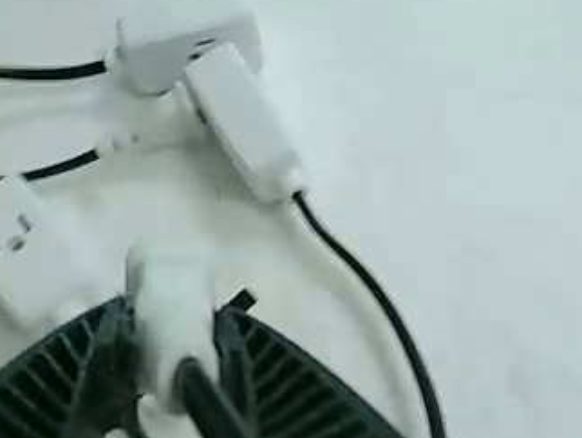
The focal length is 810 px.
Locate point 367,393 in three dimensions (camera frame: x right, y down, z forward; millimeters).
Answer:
(22, 51, 244)

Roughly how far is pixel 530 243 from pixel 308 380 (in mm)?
177

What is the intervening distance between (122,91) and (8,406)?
222 millimetres

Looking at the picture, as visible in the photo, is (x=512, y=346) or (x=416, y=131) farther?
(x=416, y=131)

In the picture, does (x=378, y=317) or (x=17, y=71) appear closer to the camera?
(x=378, y=317)

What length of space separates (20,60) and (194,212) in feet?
0.352

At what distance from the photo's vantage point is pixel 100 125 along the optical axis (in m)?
0.301

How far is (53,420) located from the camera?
0.100m

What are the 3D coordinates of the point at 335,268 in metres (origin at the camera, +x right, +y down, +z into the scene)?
(0.014, 0.016, 0.266)

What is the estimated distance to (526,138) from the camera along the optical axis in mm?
291

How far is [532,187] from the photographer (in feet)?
0.921

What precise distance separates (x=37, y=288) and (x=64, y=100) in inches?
3.71

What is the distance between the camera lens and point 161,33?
0.286 metres

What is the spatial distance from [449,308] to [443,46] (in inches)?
4.31

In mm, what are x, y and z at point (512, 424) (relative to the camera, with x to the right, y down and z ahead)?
(62, 58, 239)

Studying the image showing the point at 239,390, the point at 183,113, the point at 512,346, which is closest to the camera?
the point at 239,390

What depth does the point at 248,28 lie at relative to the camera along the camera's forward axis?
0.981 ft

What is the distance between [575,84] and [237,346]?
0.224 metres

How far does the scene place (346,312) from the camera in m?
0.258

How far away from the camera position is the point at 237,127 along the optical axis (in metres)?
0.266

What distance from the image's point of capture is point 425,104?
30.1cm

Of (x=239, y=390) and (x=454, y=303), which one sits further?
(x=454, y=303)

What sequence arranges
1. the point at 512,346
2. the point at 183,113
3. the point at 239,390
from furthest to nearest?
the point at 183,113, the point at 512,346, the point at 239,390
